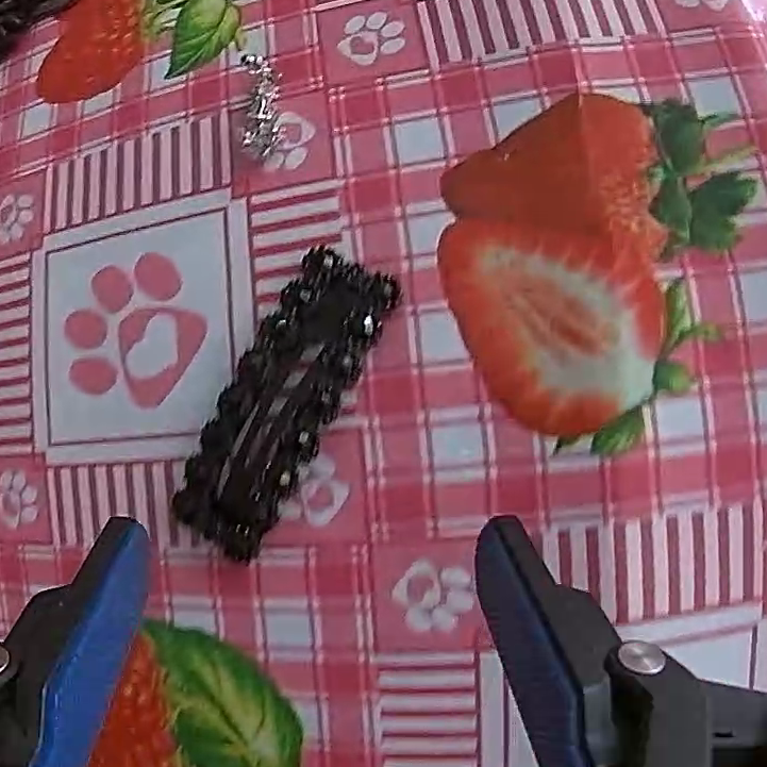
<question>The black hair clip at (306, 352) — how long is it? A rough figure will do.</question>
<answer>8 centimetres.</answer>
